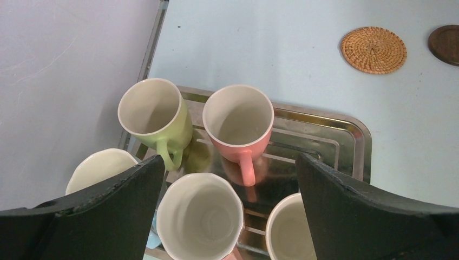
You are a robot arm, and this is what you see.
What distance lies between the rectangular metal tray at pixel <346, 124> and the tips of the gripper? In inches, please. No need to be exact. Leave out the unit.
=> 11
